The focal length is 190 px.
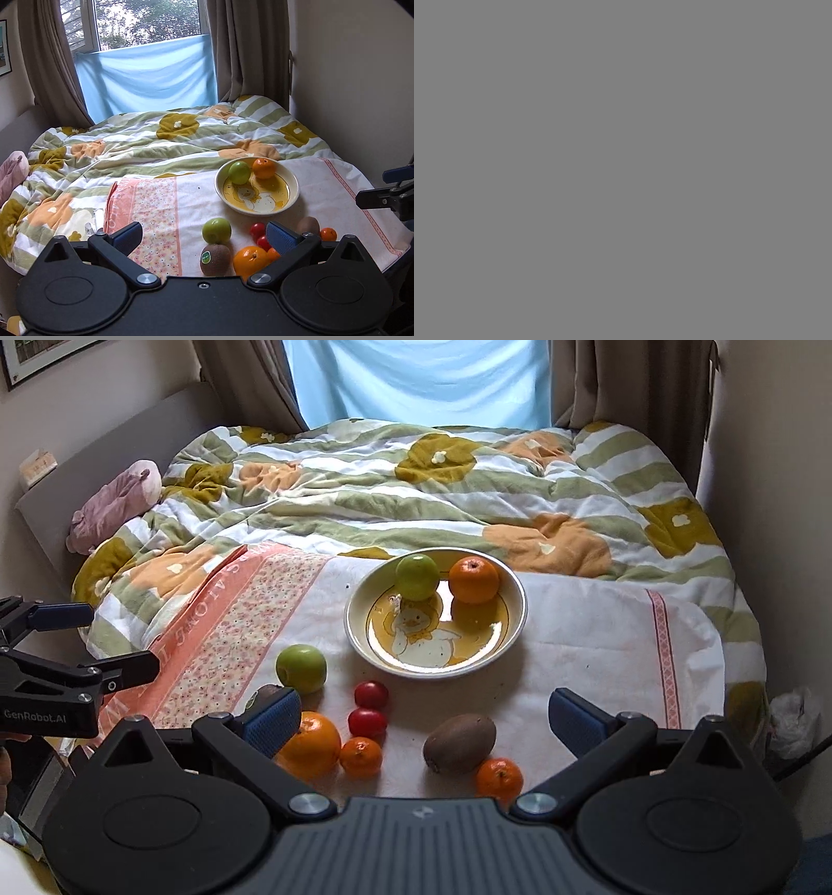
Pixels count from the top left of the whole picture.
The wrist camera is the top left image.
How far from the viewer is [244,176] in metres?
0.448

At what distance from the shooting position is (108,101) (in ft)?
4.712

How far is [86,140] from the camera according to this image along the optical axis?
110.2 cm

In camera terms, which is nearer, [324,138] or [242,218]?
[242,218]

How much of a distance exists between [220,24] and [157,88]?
2.466 ft

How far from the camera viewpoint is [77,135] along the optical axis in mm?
1189

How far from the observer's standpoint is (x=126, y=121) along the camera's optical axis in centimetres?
123.8

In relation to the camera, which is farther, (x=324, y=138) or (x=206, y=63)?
(x=206, y=63)

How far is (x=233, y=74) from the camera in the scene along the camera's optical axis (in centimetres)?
119.9

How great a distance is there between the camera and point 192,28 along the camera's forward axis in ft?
3.968

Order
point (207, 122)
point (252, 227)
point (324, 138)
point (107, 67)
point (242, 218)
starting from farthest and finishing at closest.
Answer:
1. point (107, 67)
2. point (324, 138)
3. point (207, 122)
4. point (242, 218)
5. point (252, 227)

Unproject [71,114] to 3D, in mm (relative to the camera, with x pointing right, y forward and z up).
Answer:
(-1111, 1277, 549)

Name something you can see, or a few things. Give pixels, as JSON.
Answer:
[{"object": "window", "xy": [145, 23]}]

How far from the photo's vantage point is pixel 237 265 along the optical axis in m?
0.281

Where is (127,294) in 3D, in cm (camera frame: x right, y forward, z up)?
(-2.5, 5.2, -3.8)

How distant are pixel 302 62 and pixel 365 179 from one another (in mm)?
1169

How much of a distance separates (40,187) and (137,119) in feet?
2.500

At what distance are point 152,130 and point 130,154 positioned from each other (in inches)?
9.90
